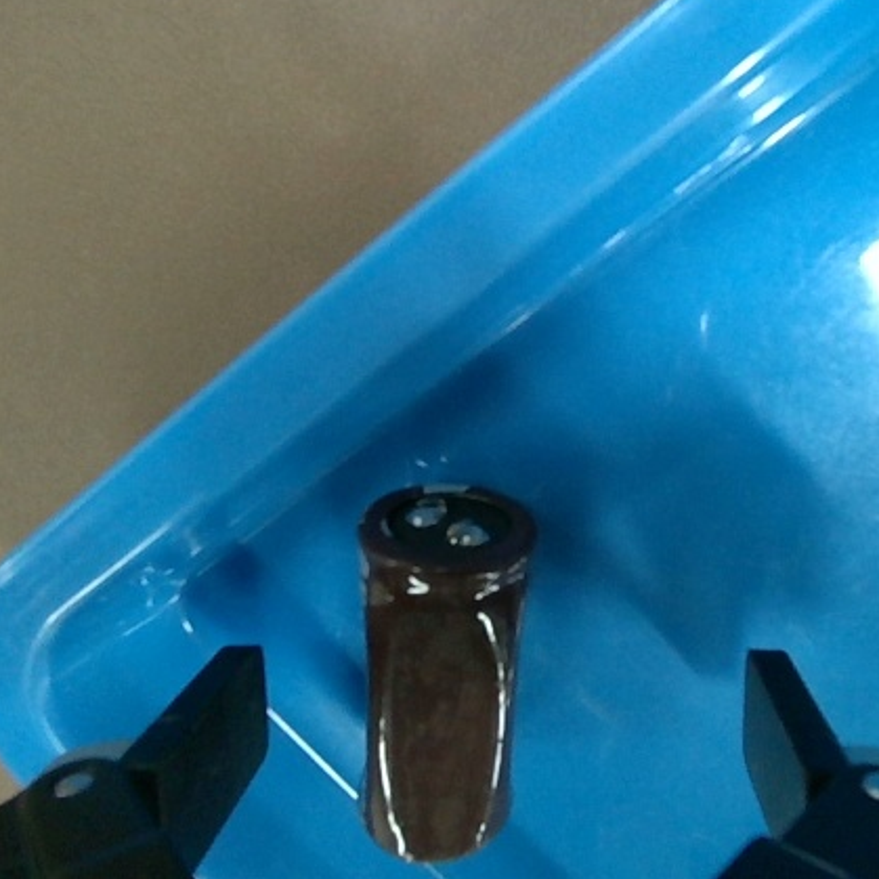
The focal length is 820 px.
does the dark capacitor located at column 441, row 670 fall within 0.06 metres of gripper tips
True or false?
true
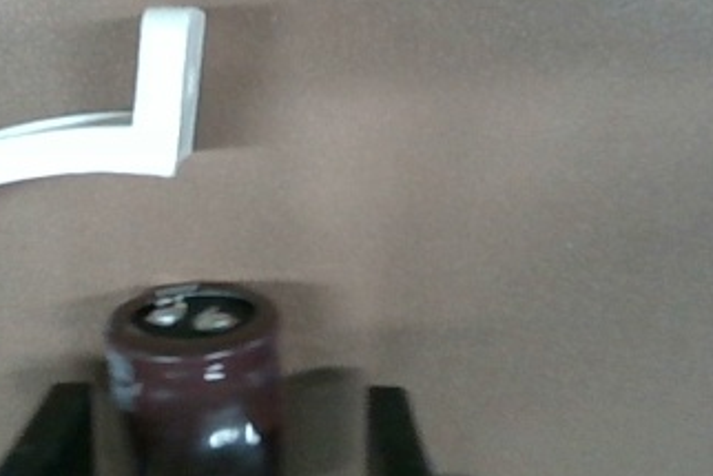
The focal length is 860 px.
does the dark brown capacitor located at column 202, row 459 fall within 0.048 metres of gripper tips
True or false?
true
